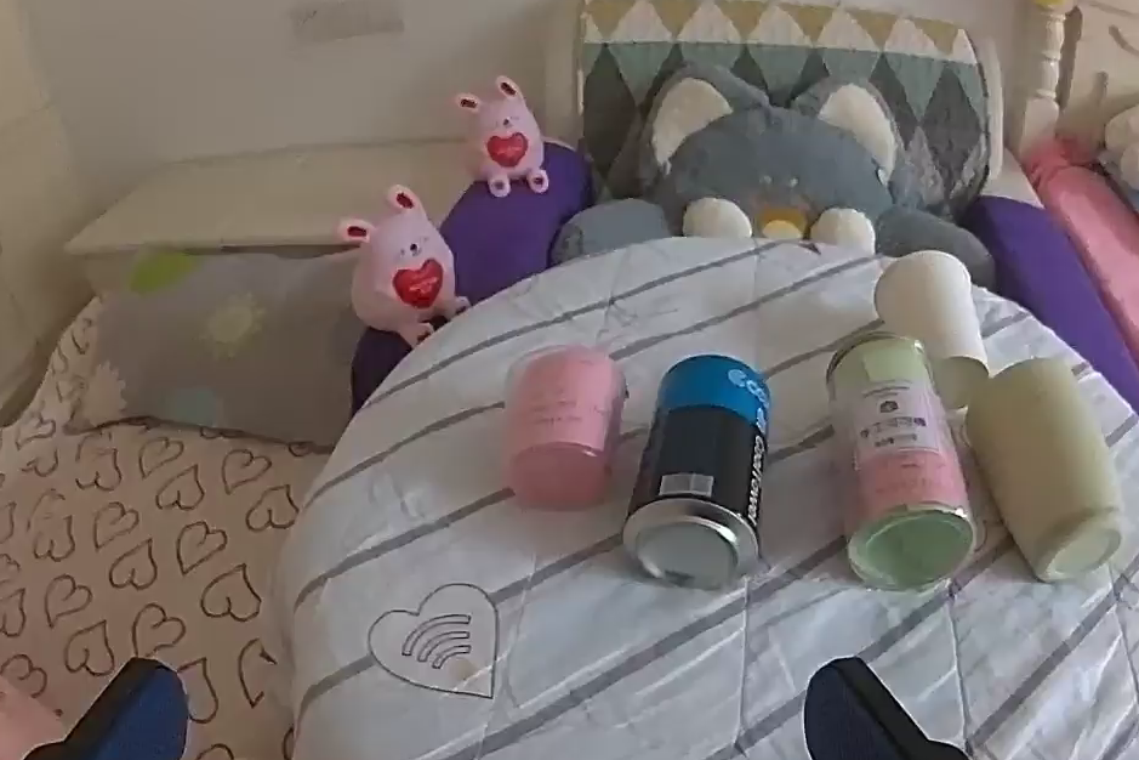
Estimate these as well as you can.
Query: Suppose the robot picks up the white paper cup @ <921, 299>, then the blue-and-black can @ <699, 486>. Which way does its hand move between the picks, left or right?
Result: left
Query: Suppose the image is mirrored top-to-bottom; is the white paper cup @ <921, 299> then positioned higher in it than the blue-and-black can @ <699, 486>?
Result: no
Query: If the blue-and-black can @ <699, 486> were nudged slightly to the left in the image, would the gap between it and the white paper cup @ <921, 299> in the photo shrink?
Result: no
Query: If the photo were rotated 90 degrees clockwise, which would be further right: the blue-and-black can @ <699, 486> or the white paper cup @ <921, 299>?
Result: the white paper cup
